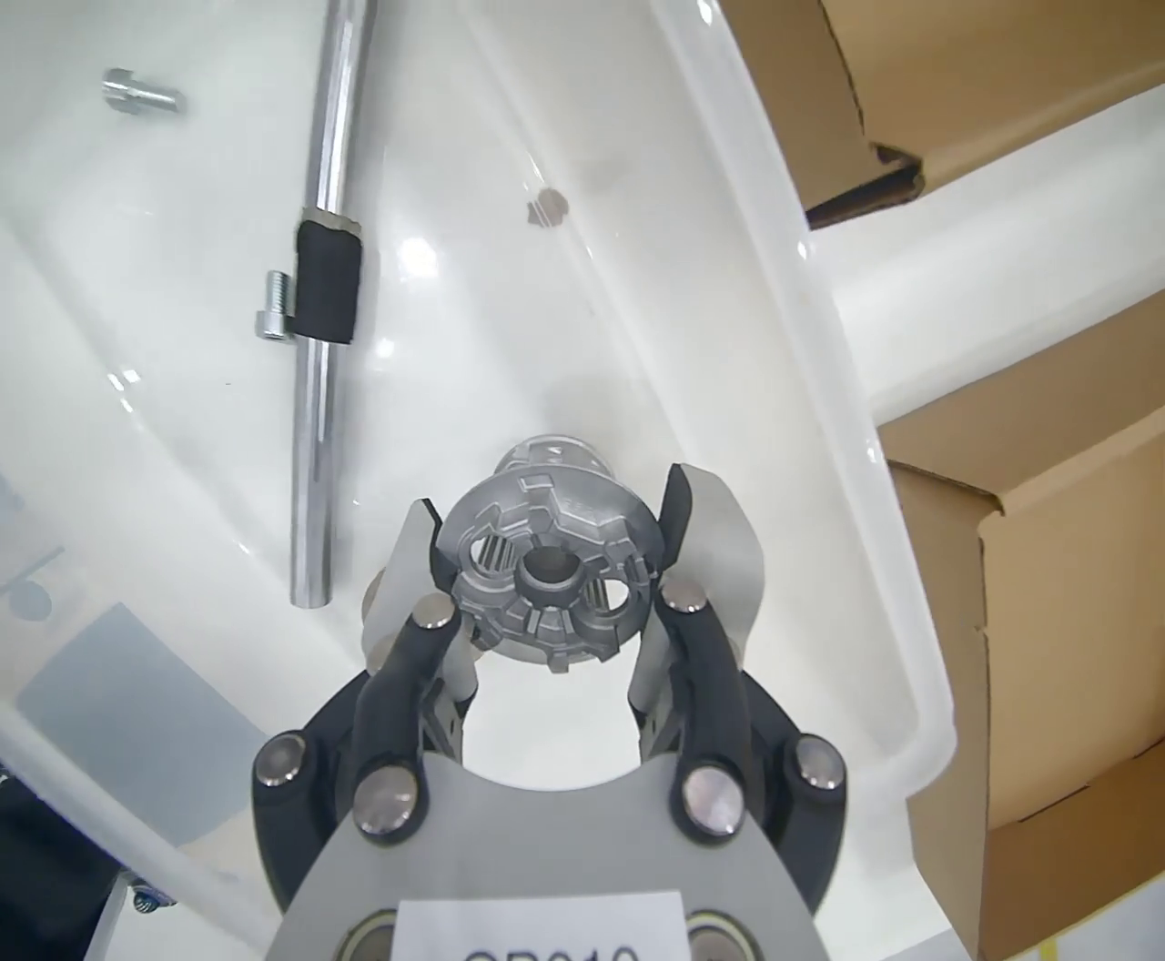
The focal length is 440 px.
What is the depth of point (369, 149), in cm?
13.6
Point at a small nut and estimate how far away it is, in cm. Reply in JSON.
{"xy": [546, 206], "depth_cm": 14.6}
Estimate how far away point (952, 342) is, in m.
0.170
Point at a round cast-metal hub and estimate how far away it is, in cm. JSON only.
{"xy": [550, 584], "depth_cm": 11.1}
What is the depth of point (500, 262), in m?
0.151
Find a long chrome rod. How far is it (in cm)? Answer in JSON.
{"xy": [316, 410], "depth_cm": 15.5}
